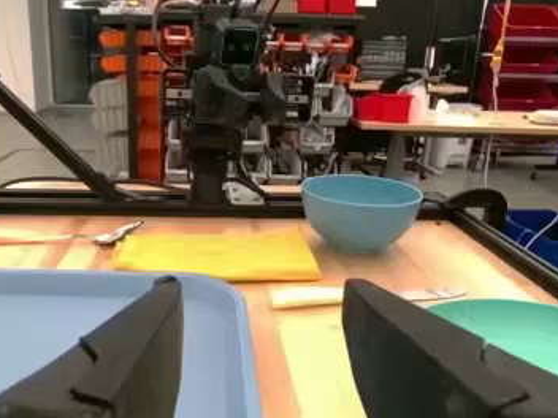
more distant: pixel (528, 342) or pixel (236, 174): Pixel (236, 174).
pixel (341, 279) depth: 23 inches.
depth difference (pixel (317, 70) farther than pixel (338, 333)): 72 inches.
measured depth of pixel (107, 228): 27 inches.
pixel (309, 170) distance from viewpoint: 96 inches.
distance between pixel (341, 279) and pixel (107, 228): 13 inches.
